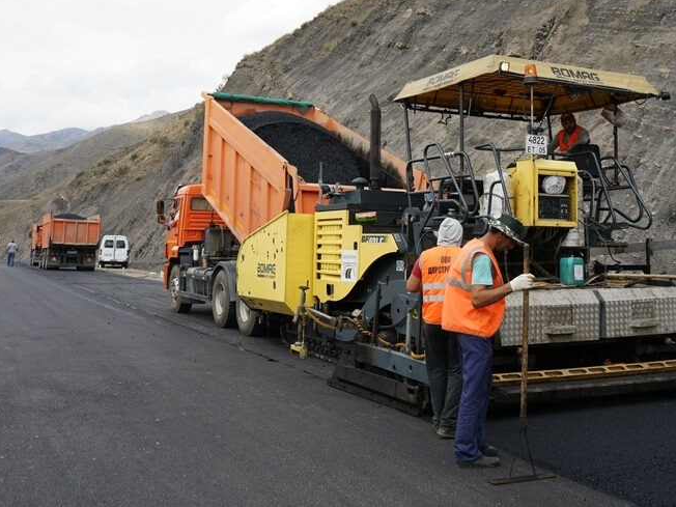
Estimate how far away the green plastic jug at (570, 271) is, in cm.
600.8
